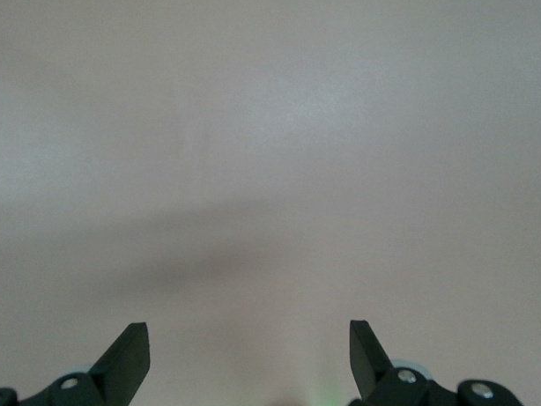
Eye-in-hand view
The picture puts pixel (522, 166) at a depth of 64.2 centimetres.
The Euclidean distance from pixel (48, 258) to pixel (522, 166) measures 92.7 centimetres.
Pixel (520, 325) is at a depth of 69.2 centimetres.
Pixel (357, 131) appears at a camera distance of 63.0 centimetres.
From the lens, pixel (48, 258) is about 65.7 centimetres away.
